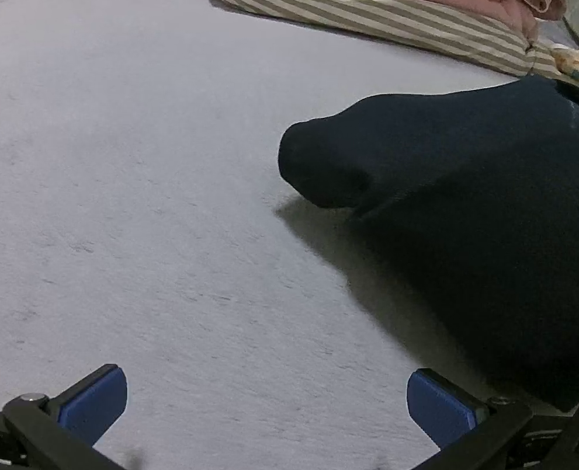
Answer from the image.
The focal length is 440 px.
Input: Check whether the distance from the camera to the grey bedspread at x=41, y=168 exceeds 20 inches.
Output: No.
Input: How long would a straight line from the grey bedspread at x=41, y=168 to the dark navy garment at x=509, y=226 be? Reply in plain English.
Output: As the crow flies, the grey bedspread at x=41, y=168 to the dark navy garment at x=509, y=226 is 12.1 inches.
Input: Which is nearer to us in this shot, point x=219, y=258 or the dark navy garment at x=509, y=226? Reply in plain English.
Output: Comparing point x=219, y=258 and the dark navy garment at x=509, y=226, the smaller distance from the camera belongs to the dark navy garment at x=509, y=226.
